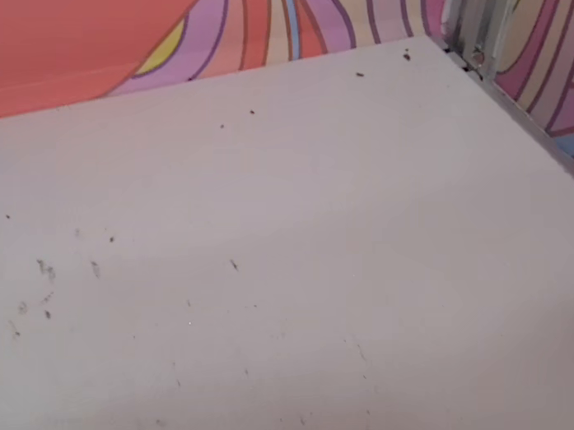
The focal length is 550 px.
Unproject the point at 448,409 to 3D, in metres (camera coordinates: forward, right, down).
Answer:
(0.234, 0.067, 0.077)

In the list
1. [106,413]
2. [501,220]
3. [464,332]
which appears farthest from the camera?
[501,220]

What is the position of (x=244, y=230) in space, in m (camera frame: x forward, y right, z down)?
(0.312, -0.026, 0.009)

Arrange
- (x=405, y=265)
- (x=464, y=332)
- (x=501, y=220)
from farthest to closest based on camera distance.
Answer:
(x=501, y=220), (x=405, y=265), (x=464, y=332)

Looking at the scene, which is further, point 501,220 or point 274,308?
point 501,220

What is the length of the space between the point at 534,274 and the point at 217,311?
0.530 ft

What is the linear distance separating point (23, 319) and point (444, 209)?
0.234 m

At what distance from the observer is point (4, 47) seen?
1.272 ft

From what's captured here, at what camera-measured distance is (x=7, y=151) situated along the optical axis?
360mm

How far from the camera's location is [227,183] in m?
0.341

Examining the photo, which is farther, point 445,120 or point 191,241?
point 445,120

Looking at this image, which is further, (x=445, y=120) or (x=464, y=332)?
(x=445, y=120)

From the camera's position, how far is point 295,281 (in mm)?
285

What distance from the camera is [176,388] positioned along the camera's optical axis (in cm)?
23.9

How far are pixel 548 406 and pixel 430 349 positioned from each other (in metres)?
0.051

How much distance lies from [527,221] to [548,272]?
0.035 meters

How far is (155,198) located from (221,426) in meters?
0.149

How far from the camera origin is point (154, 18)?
1.344ft

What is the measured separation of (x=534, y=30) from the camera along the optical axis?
0.433 metres

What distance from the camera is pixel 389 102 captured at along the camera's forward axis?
40.4 cm

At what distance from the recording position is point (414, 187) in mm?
337

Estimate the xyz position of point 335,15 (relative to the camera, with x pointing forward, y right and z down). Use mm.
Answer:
(450, 35, -142)

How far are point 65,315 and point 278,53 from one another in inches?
10.58
